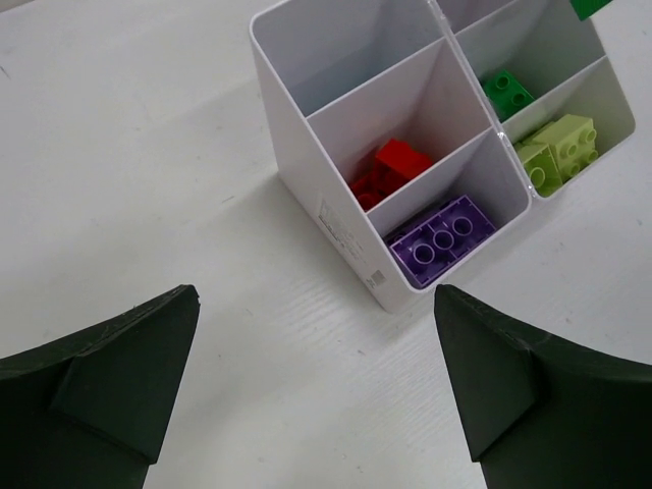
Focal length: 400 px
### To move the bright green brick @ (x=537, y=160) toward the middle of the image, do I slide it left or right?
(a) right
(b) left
b

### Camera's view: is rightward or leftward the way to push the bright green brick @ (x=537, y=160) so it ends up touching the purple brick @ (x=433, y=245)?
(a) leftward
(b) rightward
a

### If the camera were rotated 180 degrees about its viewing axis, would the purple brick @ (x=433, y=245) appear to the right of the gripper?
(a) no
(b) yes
a

